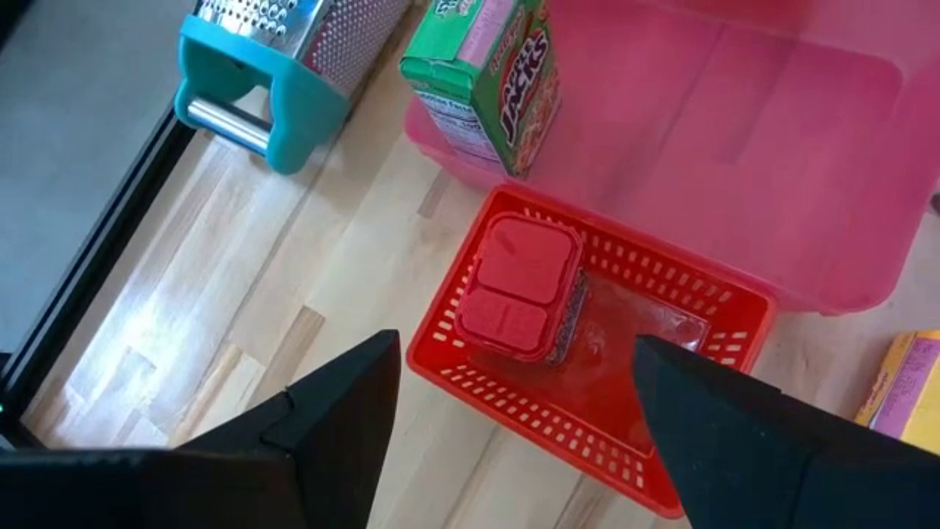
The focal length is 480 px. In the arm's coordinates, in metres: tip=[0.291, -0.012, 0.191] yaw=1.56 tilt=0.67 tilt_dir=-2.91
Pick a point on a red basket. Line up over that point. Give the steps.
Red basket: pixel (566, 404)
Where the gripper would land: (551, 391)
Gap right in the image ≈ 0.009 m
Gap up in the image ≈ -0.008 m
Image right, in the arm's axes = (cos(yaw), sin(yaw)) = (cos(1.56), sin(1.56)) = (0.011, 1.000)
Image up, in the arm's axes = (-sin(yaw), cos(yaw)) = (-1.000, 0.011)
Move = gap right × image right + gap up × image up = 0.009 × (0.011, 1.000) + (-0.008) × (-1.000, 0.011) = (0.008, 0.009) m
Target = tip + move = (0.291, -0.012) + (0.008, 0.009) = (0.299, -0.003) m
Distance to move = √(0.008² + 0.009²) = 0.012 m
Lined up to begin with (within 0.02 m)? 0.012 < 0.02, so yes
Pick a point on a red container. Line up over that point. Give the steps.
Red container: pixel (520, 285)
Where the gripper would land: (551, 391)
Gap right in the image ≈ -0.008 m
Gap up in the image ≈ 0.043 m
Image right, in the arm's axes = (cos(yaw), sin(yaw)) = (cos(1.56), sin(1.56)) = (0.011, 1.000)
Image up, in the arm's axes = (-sin(yaw), cos(yaw)) = (-1.000, 0.011)
Move = gap right × image right + gap up × image up = -0.008 × (0.011, 1.000) + 0.043 × (-1.000, 0.011) = (-0.043, -0.008) m
Target = tip + move = (0.291, -0.012) + (-0.043, -0.008) = (0.248, -0.020) m
Distance to move = √((-0.043)² + (-0.008)²) = 0.044 m
Lined up to begin with (within 0.02 m)? 0.044 ≥ 0.02, so no
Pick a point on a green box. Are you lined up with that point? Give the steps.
Green box: pixel (478, 60)
Where the gripper would land: (551, 391)
Gap right in the image ≈ -0.020 m
Gap up in the image ≈ 0.136 m
Image right, in the arm's axes = (cos(yaw), sin(yaw)) = (cos(1.56), sin(1.56)) = (0.011, 1.000)
Image up, in the arm's axes = (-sin(yaw), cos(yaw)) = (-1.000, 0.011)
Move = gap right × image right + gap up × image up = -0.020 × (0.011, 1.000) + 0.136 × (-1.000, 0.011) = (-0.136, -0.019) m
Target = tip + move = (0.291, -0.012) + (-0.136, -0.019) = (0.155, -0.031) m
Distance to move = √((-0.136)² + (-0.019)²) = 0.137 m
Lined up (within 0.02 m)? 0.137 ≥ 0.02, so no
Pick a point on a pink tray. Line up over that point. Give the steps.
Pink tray: pixel (745, 132)
Where the gripper would land: (551, 391)
Gap right in the image ≈ 0.127 m
Gap up in the image ≈ 0.153 m
Image right, in the arm's axes = (cos(yaw), sin(yaw)) = (cos(1.56), sin(1.56)) = (0.011, 1.000)
Image up, in the arm's axes = (-sin(yaw), cos(yaw)) = (-1.000, 0.011)
Move = gap right × image right + gap up × image up = 0.127 × (0.011, 1.000) + 0.153 × (-1.000, 0.011) = (-0.152, 0.129) m
Target = tip + move = (0.291, -0.012) + (-0.152, 0.129) = (0.139, 0.117) m
Distance to move = √((-0.152)² + 0.129²) = 0.199 m
Lined up to begin with (within 0.02 m)? 0.199 ≥ 0.02, so no
